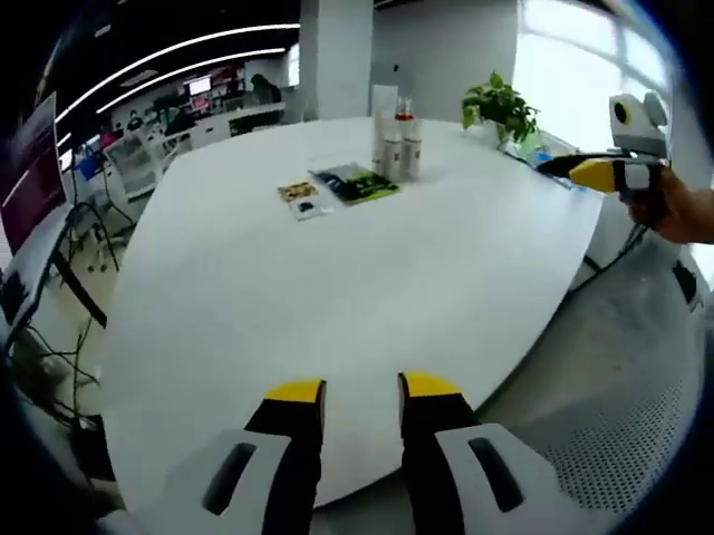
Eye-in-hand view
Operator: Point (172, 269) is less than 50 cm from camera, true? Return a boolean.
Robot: True
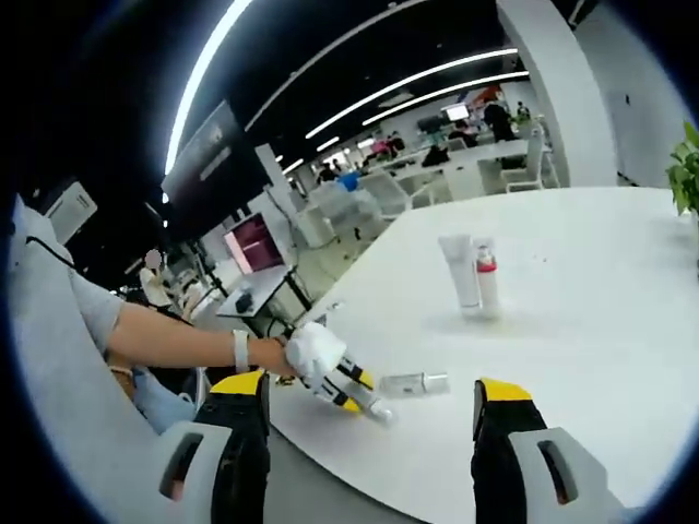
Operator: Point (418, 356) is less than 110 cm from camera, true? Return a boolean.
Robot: True
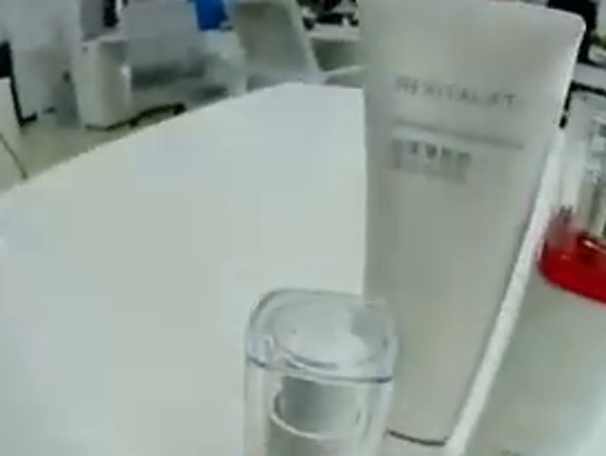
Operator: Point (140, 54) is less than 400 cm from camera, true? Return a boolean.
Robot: True
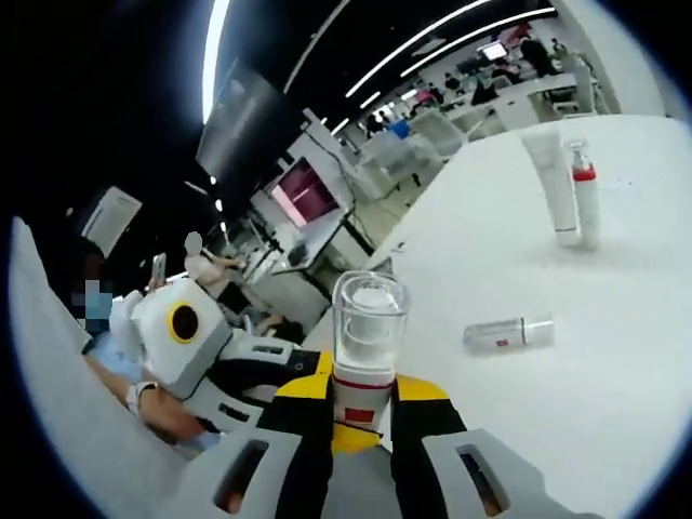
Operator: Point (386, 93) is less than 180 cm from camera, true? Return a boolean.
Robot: False
